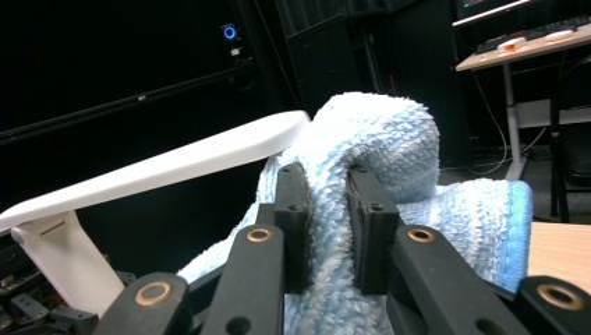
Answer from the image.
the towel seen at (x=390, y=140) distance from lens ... 0.11 metres
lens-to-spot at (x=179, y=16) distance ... 1.41 metres
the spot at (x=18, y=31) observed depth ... 1.00 metres
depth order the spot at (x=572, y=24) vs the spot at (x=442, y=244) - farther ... the spot at (x=572, y=24)
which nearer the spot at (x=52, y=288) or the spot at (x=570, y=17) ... the spot at (x=52, y=288)
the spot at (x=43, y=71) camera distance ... 1.04 metres
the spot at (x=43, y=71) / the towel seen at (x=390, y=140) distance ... 1.34 metres
